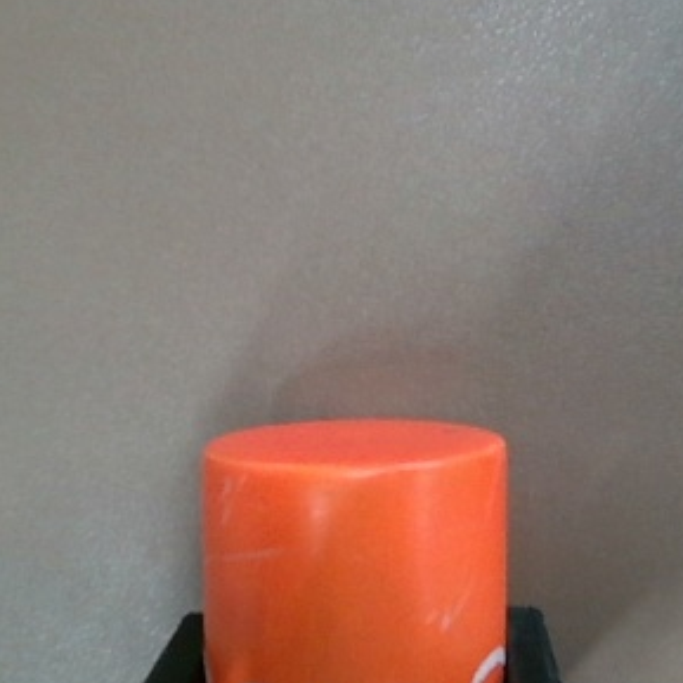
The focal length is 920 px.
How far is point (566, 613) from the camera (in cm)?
16.1
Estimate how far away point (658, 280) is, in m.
0.159
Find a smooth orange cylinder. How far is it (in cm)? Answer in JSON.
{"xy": [353, 532], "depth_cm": 11.5}
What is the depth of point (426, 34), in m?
0.160
